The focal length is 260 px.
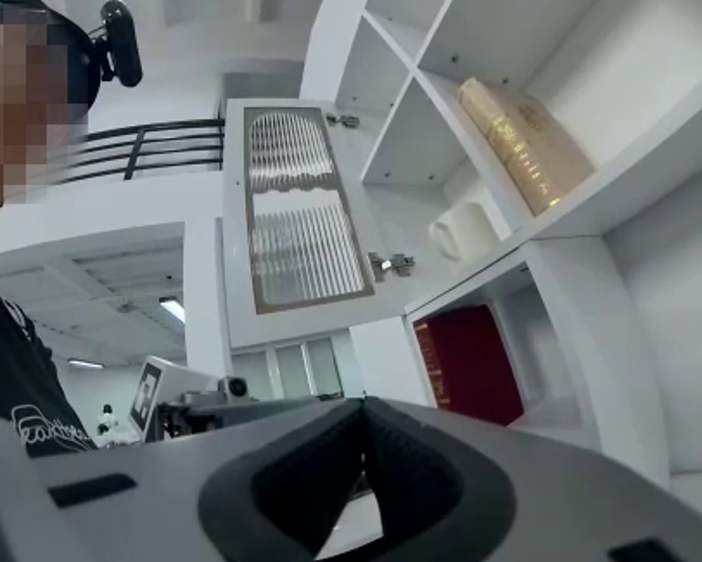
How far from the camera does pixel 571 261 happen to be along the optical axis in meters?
0.237

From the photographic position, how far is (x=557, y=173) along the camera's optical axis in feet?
0.745

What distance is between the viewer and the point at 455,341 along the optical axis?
409 millimetres

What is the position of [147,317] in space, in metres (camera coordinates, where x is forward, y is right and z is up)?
(3.272, -2.936, -0.537)

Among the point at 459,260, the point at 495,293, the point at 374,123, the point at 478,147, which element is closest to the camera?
the point at 478,147

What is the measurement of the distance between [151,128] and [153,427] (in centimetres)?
299.4

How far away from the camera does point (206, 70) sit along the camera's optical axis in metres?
2.590

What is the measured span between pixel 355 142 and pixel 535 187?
1.651 ft

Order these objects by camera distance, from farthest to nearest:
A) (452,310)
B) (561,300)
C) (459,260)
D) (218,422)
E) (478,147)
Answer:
(452,310) → (459,260) → (478,147) → (561,300) → (218,422)

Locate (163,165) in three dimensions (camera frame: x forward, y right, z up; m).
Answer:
(1.946, -1.679, 1.012)

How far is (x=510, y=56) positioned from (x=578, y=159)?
0.220m

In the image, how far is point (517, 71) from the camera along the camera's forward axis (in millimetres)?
334

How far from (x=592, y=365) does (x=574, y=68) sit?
18.22 inches

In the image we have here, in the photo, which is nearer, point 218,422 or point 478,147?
point 218,422

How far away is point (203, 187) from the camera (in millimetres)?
1695

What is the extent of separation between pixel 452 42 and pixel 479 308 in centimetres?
44.4

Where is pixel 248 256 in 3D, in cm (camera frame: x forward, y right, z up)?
(43.8, -17.9, 4.1)

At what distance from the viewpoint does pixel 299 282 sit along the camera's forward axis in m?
0.446

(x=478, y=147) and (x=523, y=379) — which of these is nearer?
(x=478, y=147)

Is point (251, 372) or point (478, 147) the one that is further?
point (251, 372)

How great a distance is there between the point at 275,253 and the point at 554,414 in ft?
1.818

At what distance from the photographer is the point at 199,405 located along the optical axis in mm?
168

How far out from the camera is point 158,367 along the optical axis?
183mm
